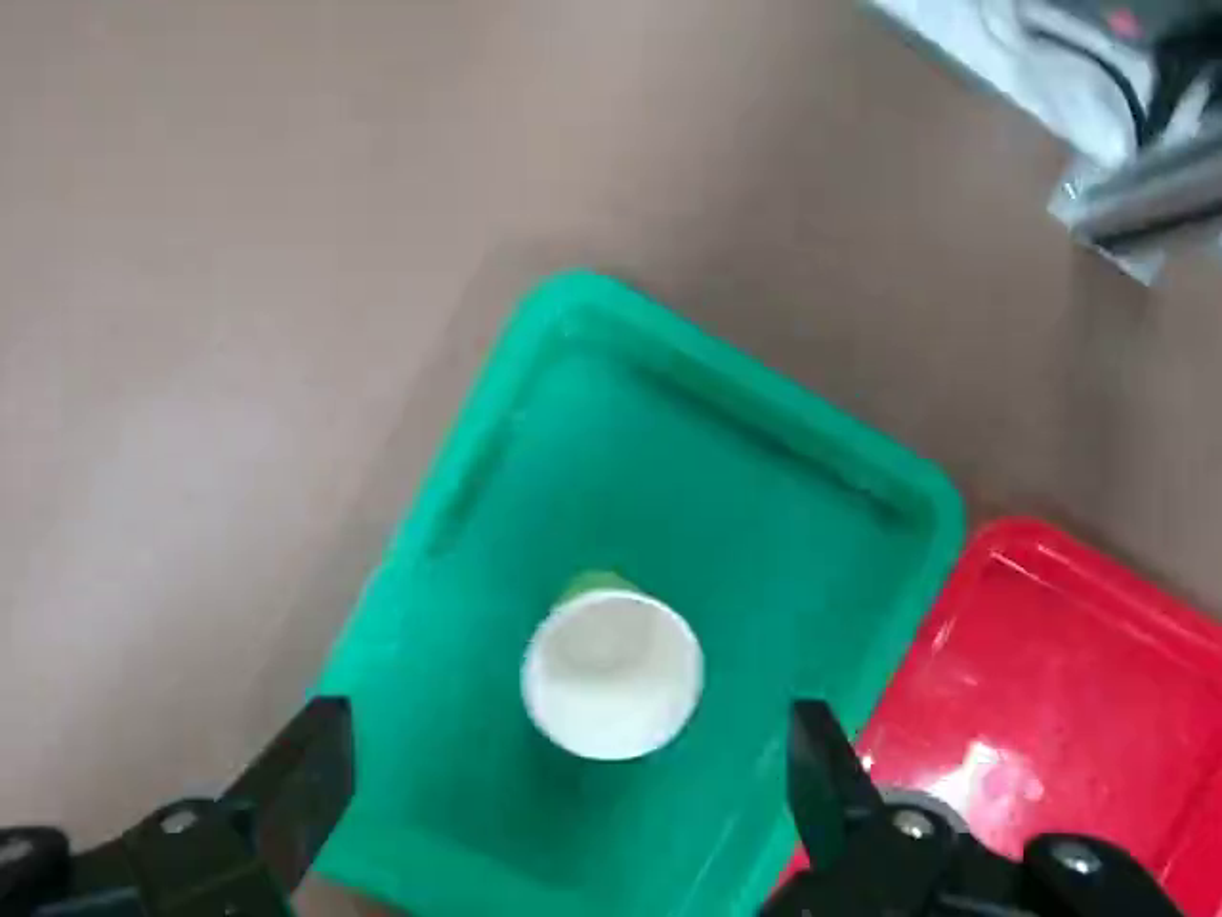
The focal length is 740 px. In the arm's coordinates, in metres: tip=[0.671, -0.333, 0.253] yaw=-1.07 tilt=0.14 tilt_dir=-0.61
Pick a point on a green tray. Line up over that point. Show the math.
Green tray: pixel (621, 444)
Spot straight below the gripper: (548, 532)
Error right in the picture: about 0.040 m
Error up in the picture: about 0.049 m
Picture right, in the arm's axes = (cos(yaw), sin(yaw)) = (cos(-1.07), sin(-1.07)) = (0.480, -0.877)
Picture up, in the arm's axes = (-sin(yaw), cos(yaw)) = (0.877, 0.480)
Move = error right * picture right + error up * picture up = 0.040 * (0.480, -0.877) + 0.049 * (0.877, 0.480) = (0.062, -0.012) m
Target = tip + move = (0.671, -0.333) + (0.062, -0.012) = (0.733, -0.345) m
Length of the move = sqrt(0.062^2 + (-0.012)^2) = 0.063 m
Already lined up (within 0.02 m)? 0.063 >= 0.02, so no
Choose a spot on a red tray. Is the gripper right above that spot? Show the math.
Red tray: pixel (1054, 696)
Spot straight below the gripper: (548, 532)
Error right in the picture: about 0.299 m
Error up in the picture: about -0.102 m
Picture right, in the arm's axes = (cos(yaw), sin(yaw)) = (cos(-1.07), sin(-1.07)) = (0.480, -0.877)
Picture up, in the arm's axes = (-sin(yaw), cos(yaw)) = (0.877, 0.480)
Move = error right * picture right + error up * picture up = 0.299 * (0.480, -0.877) + (-0.102) * (0.877, 0.480) = (0.054, -0.311) m
Target = tip + move = (0.671, -0.333) + (0.054, -0.311) = (0.725, -0.644) m
Length of the move = sqrt(0.054^2 + (-0.311)^2) = 0.316 m
Lined up (within 0.02 m)? 0.316 >= 0.02, so no
